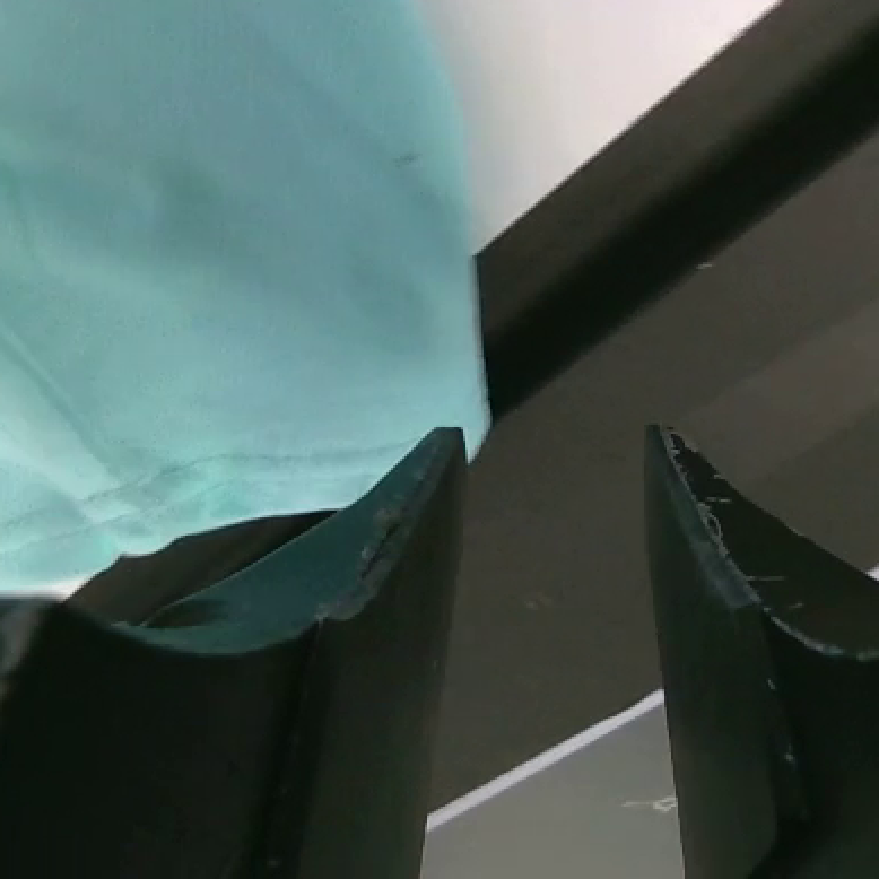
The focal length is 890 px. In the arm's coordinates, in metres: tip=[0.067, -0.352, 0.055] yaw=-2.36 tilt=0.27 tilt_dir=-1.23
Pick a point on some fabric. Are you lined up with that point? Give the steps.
Fabric: pixel (154, 251)
Spot straight below the gripper: (518, 287)
Offset right in the image ≈ -0.067 m
Offset up in the image ≈ 0.019 m
Image right, in the arm's axes = (cos(yaw), sin(yaw)) = (cos(-2.36), sin(-2.36)) = (-0.710, -0.704)
Image up, in the arm's axes = (-sin(yaw), cos(yaw)) = (0.704, -0.710)
Move = offset right · image right + offset up · image up = -0.067 · (-0.710, -0.704) + 0.019 · (0.704, -0.710) = (0.061, 0.034) m
Goal = tip + move = (0.067, -0.352) + (0.061, 0.034) = (0.128, -0.318) m
Length of the move = √(0.061² + 0.034²) = 0.070 m
Lined up (within 0.02 m)? 0.070 ≥ 0.02, so no
